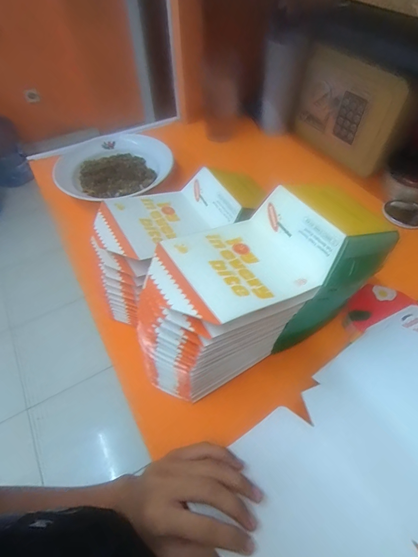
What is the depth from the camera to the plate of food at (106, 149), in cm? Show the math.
Edges: (52, 176), (173, 155)
Physical span parallel to the image plane ≈ 24.3 cm
Apparent span = √((173 - 52)² + (176 - 155)²) = 123 px
Focal length ≈ 310 px
Distance = focal length · physical span / apparent span = 310 · 24.3 / 123 = 61.2 cm
